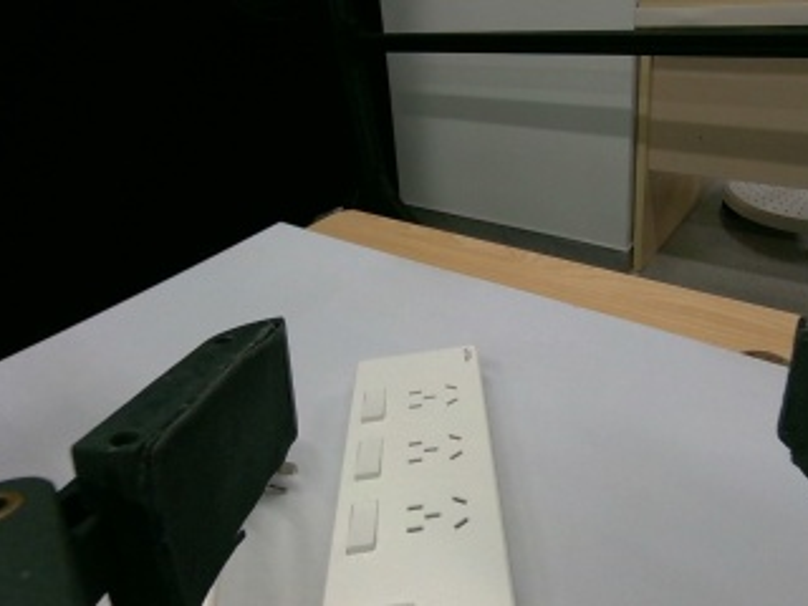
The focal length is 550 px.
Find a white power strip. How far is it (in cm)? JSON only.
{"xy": [417, 549], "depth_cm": 26.2}
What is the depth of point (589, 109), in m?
1.479
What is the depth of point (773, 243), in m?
1.705
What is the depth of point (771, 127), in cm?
128.4
